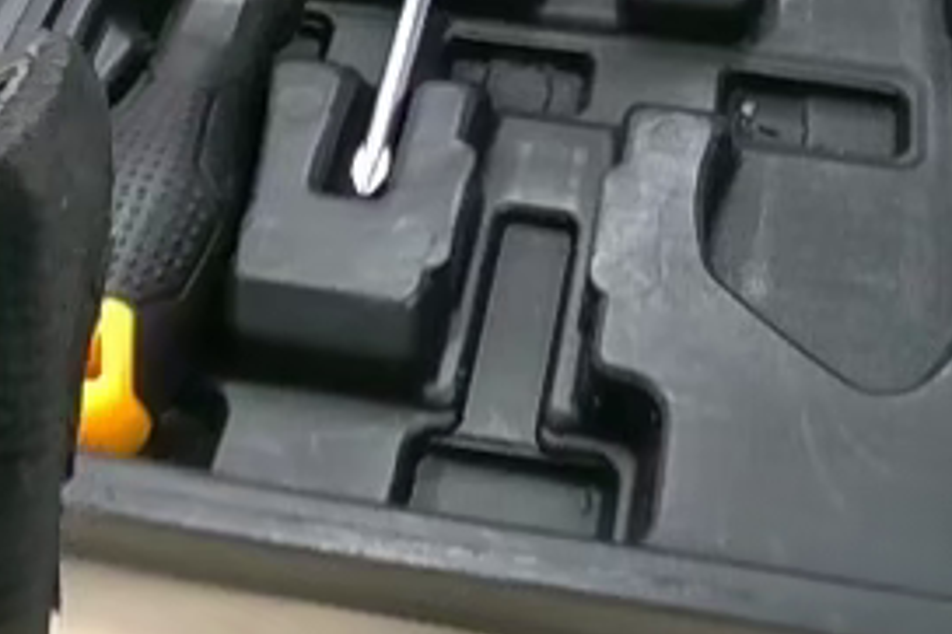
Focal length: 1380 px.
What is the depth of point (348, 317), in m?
0.179
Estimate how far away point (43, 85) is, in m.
0.086
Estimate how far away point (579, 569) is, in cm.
15.1
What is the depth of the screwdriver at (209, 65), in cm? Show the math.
Actual size: about 1.7 cm
Edges: (154, 49), (268, 83)
Apparent size = sqrt((268 - 154)^2 + (83 - 49)^2) = 119 px
Depth = focal length * actual size / apparent size = 1380 * 1.7 / 119 = 19.7 cm
